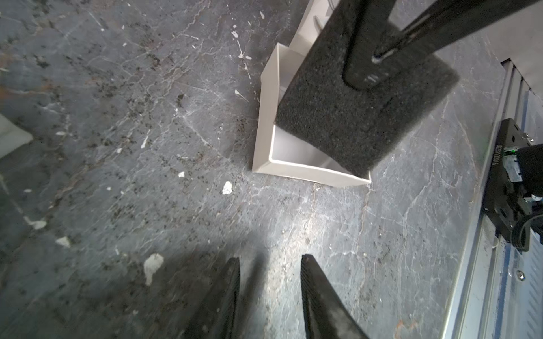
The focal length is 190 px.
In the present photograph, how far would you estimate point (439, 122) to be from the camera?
0.238m

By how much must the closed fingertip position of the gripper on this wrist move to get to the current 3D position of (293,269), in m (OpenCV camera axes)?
(0.015, 0.015, 0.027)

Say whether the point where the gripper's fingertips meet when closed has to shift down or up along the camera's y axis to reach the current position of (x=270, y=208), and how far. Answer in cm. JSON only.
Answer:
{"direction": "up", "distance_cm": 2.1}

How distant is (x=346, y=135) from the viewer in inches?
4.06

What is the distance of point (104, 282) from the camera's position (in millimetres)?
88

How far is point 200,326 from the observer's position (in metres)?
0.057

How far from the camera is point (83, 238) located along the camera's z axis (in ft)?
0.293

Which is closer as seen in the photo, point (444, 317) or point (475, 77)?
point (444, 317)

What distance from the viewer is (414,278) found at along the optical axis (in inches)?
6.28

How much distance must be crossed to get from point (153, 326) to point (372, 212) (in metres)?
0.161

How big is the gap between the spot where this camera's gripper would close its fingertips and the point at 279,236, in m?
0.030

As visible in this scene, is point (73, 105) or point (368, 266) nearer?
point (73, 105)

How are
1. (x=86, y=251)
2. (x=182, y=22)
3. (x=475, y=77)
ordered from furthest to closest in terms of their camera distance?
(x=475, y=77) → (x=182, y=22) → (x=86, y=251)

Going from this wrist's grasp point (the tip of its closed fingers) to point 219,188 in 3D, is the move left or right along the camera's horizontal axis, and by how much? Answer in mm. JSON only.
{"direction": "left", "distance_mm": 32}

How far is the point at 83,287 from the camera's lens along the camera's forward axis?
0.280 feet

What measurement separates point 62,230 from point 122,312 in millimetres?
45

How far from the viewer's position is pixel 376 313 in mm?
137

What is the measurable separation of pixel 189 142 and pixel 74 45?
80 mm

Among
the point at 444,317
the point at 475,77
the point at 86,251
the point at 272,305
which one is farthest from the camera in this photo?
the point at 475,77

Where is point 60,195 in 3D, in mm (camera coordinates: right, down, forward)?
(-100, 15, 90)

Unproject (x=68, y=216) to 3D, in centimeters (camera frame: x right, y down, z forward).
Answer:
(-9.5, 2.4, 8.9)

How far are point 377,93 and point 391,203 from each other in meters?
0.120

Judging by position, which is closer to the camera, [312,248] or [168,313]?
[168,313]

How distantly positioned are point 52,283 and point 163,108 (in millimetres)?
92

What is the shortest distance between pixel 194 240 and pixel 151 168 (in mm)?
45

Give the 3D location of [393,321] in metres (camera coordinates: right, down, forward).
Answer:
(0.091, 0.112, 0.141)

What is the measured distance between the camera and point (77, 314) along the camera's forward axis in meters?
0.083
